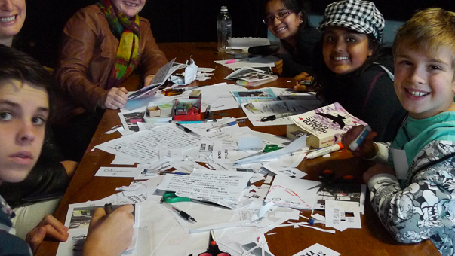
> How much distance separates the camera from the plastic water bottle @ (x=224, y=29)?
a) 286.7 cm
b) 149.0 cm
a
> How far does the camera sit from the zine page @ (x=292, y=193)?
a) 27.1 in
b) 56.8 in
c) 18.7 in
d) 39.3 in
b
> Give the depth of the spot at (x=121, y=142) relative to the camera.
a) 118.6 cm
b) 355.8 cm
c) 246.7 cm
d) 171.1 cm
d
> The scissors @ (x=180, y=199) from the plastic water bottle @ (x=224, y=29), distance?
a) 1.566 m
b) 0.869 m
a
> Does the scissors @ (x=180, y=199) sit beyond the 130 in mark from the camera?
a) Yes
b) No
b
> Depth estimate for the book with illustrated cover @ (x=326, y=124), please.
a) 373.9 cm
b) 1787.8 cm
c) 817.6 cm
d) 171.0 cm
d
